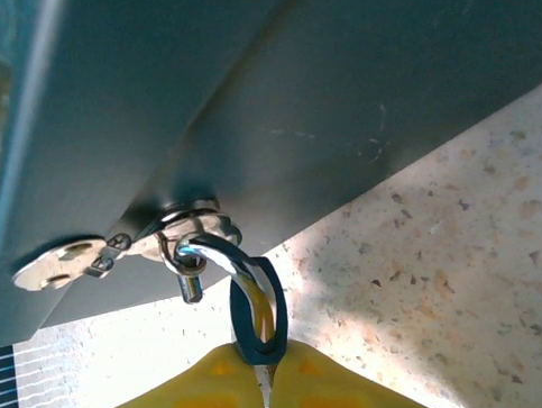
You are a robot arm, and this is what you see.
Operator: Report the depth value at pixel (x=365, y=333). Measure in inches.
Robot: About 4 in
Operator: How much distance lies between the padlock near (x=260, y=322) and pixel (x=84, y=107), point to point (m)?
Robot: About 0.05 m
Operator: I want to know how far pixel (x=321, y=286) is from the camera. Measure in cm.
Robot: About 11 cm
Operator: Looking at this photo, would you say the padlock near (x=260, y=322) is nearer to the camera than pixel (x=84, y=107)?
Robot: No
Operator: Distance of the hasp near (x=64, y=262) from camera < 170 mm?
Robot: Yes
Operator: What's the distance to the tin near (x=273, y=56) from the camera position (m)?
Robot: About 0.05 m
